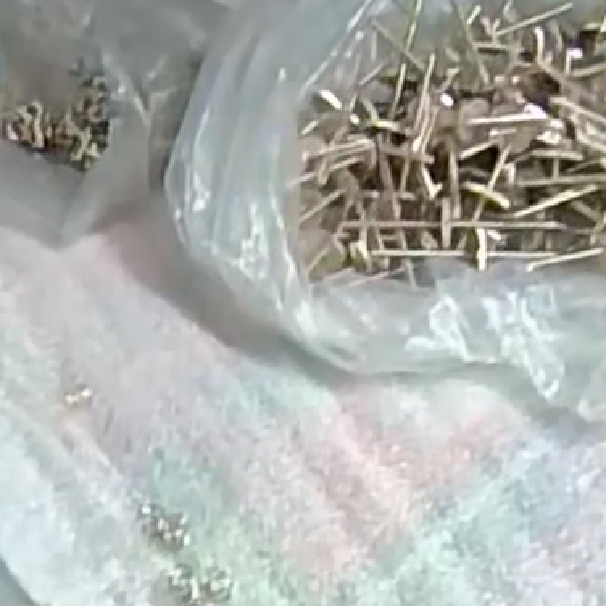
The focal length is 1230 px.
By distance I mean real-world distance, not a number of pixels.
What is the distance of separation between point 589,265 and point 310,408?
87 mm

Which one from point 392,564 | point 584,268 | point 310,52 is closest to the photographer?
point 392,564

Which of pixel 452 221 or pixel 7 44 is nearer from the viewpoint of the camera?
pixel 452 221

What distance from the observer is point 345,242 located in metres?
0.360

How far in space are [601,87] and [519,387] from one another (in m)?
0.098

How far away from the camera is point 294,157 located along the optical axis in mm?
362

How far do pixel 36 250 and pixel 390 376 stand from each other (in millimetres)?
127

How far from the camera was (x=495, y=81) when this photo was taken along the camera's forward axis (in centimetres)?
36.8

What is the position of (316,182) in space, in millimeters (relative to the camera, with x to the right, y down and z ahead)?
(4, -36, 370)

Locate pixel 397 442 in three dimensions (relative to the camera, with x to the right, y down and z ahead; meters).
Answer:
(0.025, 0.037, 0.325)

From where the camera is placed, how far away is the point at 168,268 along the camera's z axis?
37.5 cm

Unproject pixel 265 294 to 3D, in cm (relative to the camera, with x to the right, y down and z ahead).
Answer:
(-1.0, -0.2, 33.9)

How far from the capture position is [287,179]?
361 mm

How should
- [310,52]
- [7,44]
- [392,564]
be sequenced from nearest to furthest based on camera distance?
[392,564], [310,52], [7,44]

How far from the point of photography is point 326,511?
0.313 m

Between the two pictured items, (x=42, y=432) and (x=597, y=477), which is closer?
(x=597, y=477)

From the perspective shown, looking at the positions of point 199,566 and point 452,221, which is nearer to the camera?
point 199,566

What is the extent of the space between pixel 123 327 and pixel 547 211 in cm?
12.8

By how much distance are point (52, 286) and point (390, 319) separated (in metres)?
0.113

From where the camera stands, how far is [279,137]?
0.351m

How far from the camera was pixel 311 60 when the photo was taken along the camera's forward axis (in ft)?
1.290

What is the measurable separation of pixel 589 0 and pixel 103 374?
197mm

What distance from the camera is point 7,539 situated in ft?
1.046
